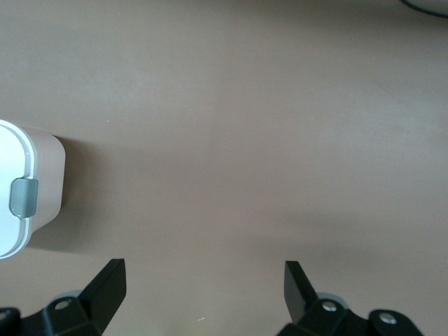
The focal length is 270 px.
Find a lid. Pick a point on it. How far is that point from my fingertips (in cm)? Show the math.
Where the fingertips would meet: pixel (207, 267), depth: about 16.4 cm
Lid: pixel (19, 185), depth: about 43.6 cm
Forward = object depth - fingertip depth = 43.6 - 16.4 = 27.2 cm
Right of the fingertips: about -32.5 cm
Down from the fingertips: about -3.4 cm
Straight-line distance = sqrt(forward^2 + right^2 + down^2) = sqrt(27.2^2 + (-32.5)^2 + (-3.4)^2) = 42.5 cm
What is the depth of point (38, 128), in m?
0.58
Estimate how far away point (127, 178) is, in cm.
59.6
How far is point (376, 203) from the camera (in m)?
0.60
